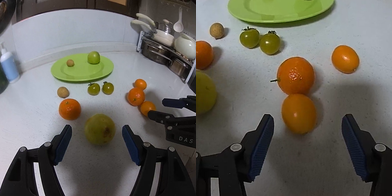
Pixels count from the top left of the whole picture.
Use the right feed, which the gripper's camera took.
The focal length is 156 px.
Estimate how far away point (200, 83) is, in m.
0.13
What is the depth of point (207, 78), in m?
0.14
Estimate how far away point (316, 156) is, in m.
0.13
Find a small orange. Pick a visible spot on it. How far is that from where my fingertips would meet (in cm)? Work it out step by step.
Where the fingertips would meet: pixel (309, 118), depth ≈ 12.9 cm
Small orange: pixel (298, 113), depth ≈ 13.1 cm
Ahead = object depth − fingertip depth = 13.1 − 12.9 = 0.2 cm
Right of the fingertips ≈ -0.9 cm
Down from the fingertips ≈ -0.4 cm
Total distance = √(ahead² + right² + down²) = √(0.2² + (-0.9)² + (-0.4)²) = 1.0 cm
